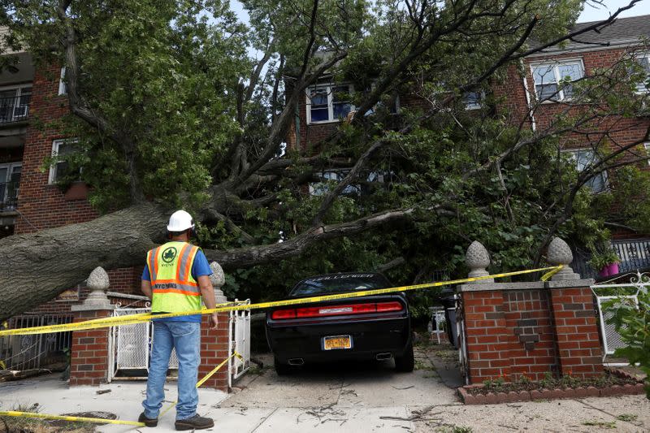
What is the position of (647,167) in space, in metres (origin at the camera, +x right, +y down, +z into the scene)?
(9.09, -1.37, 12.60)

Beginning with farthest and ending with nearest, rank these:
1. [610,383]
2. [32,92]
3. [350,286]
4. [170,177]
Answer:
[32,92], [170,177], [350,286], [610,383]

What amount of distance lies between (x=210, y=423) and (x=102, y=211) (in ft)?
21.5

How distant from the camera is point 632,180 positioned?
11133mm

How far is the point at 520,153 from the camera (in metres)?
10.3

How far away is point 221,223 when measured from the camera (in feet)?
27.2

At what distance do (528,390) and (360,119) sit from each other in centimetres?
799

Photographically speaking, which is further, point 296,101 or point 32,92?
point 32,92

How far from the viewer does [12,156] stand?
52.1 ft

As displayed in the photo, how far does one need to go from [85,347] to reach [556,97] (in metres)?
13.5

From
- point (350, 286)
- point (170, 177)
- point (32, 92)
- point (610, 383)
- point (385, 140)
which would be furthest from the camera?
point (32, 92)

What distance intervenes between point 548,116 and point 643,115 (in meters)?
4.87

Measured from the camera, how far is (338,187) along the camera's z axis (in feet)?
27.5

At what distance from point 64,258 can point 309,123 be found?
9.76 meters

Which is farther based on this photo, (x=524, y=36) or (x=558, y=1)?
(x=558, y=1)

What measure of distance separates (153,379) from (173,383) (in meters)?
1.99

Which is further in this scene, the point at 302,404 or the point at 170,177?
the point at 170,177

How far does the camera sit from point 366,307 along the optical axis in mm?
5352

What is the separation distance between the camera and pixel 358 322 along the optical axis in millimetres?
5281

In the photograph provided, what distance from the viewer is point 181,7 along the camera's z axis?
32.9 ft

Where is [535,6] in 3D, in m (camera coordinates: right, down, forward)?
(4.71, -4.72, 10.05)

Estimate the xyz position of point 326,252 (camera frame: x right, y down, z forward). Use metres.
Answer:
(0.03, 0.77, 9.65)

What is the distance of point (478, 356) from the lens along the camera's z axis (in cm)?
480
